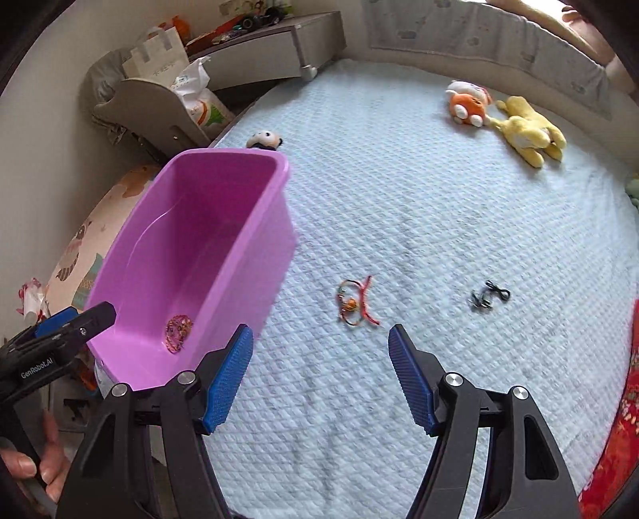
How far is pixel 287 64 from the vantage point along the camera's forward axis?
23.09 inches

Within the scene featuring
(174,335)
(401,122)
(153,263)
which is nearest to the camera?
(153,263)

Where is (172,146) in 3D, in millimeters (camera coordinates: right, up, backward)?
(-564, 480, -720)

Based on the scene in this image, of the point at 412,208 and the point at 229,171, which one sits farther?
the point at 412,208

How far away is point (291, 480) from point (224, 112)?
3.535 feet

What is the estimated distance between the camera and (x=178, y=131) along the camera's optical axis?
63.0cm

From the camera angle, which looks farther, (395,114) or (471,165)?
(395,114)

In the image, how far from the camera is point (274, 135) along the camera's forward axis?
0.548 metres

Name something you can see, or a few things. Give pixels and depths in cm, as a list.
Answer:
- quilt [399,179]: 46.5 cm

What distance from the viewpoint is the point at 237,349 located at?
0.317ft

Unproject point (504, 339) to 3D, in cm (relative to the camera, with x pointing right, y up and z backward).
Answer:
(30.3, -11.1, -31.2)

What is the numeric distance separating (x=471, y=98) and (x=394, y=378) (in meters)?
0.717

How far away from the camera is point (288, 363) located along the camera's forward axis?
1.194 ft

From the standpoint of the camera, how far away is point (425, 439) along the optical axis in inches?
11.04

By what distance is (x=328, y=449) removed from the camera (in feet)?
0.978

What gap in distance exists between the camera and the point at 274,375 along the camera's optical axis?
36.0cm

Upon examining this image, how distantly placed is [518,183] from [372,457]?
0.643 m

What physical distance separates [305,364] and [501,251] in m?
0.403
